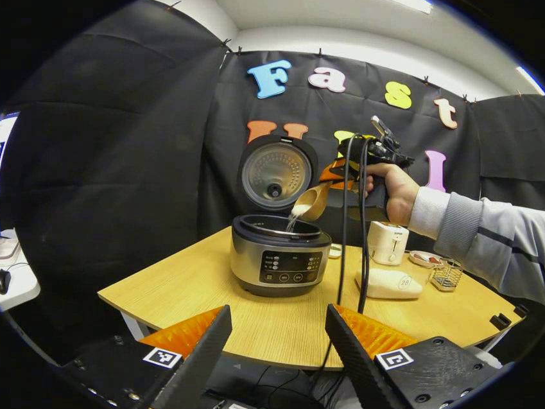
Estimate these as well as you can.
If the camera turned toward the boxy white toaster and badly overshot, from which edge of the view would the boxy white toaster leave, left or right?
a) right b) left
-> b
Which is horizontally closer to the image's right edge, the rice cooker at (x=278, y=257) or the boxy white toaster?
a) the boxy white toaster b) the rice cooker
-> a
